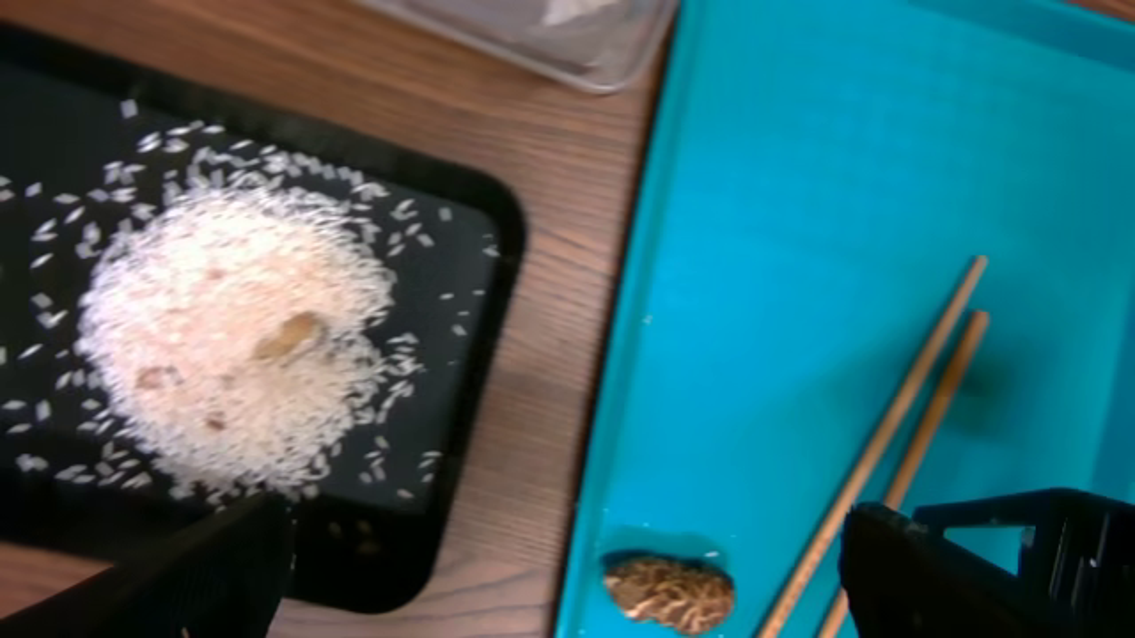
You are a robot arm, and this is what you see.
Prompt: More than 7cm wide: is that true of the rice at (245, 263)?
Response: yes

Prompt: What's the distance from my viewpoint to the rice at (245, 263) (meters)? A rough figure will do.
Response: The camera is 0.25m from the rice at (245, 263).

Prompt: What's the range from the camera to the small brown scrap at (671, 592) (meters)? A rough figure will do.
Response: That's 0.26m.

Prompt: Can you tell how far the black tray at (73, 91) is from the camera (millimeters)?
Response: Roughly 241mm from the viewpoint.

